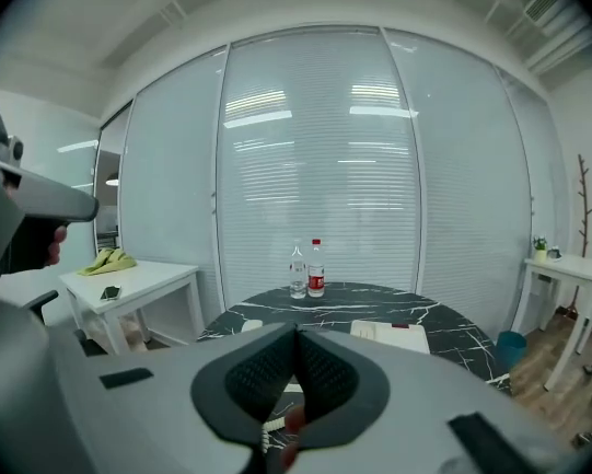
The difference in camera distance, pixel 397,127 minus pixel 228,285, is -0.24 m.
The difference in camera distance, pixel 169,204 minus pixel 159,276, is 0.23 m.
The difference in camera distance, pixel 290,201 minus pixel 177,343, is -0.22 m.
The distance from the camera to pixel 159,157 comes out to 0.89 m.
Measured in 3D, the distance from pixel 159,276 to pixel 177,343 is 0.80 m.
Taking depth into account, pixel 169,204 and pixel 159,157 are 0.37 m apart.
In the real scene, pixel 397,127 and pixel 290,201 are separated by 0.68 m, point to point.
